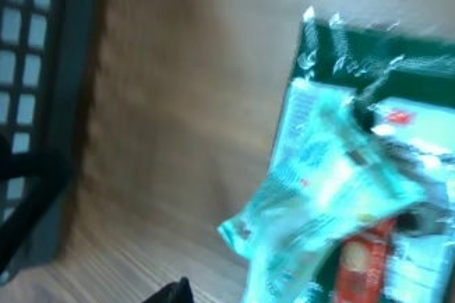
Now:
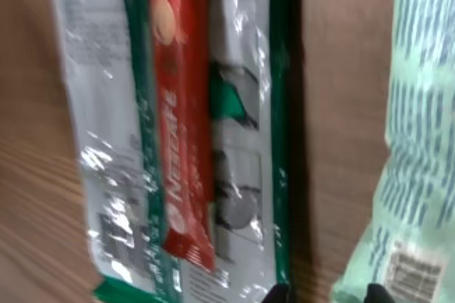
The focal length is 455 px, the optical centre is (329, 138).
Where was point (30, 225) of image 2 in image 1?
out of view
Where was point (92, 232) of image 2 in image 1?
out of view
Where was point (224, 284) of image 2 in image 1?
out of view
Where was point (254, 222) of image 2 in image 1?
out of view
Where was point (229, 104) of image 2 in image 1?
out of view
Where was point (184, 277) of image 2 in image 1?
out of view
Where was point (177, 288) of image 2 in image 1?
out of view
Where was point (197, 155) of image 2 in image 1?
out of view
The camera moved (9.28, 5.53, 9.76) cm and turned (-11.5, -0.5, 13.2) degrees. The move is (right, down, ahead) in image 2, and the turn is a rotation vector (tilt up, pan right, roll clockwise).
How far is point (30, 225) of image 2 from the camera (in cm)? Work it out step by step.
Same point in image 1: out of view, so can't triangulate
Depth: about 32.9 cm
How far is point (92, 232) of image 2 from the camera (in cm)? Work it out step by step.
Same point in image 1: out of view, so can't triangulate
Depth: about 24.6 cm
